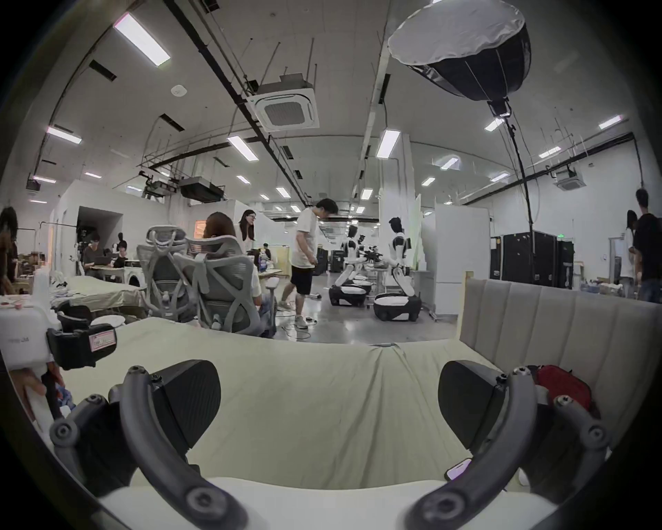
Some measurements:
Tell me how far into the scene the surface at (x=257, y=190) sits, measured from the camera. Somewhere near 742.3 centimeters.
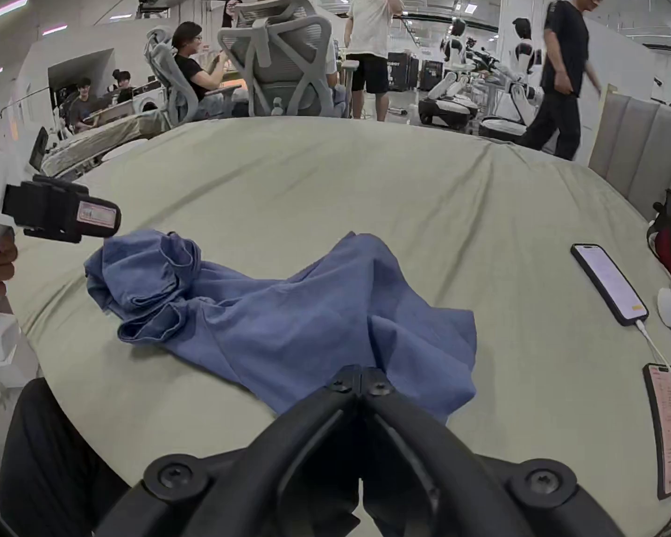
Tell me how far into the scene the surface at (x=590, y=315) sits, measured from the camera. Somewhere near 21.4 centimeters.
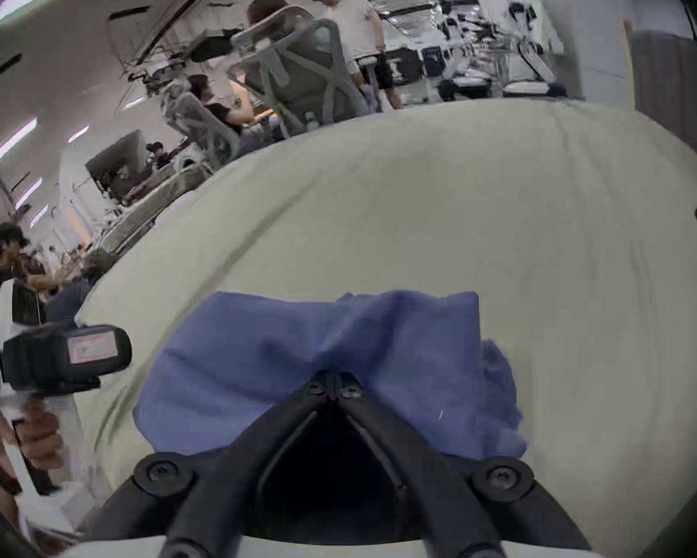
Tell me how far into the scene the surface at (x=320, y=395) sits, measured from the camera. Somewhere near 8.7 centimeters.
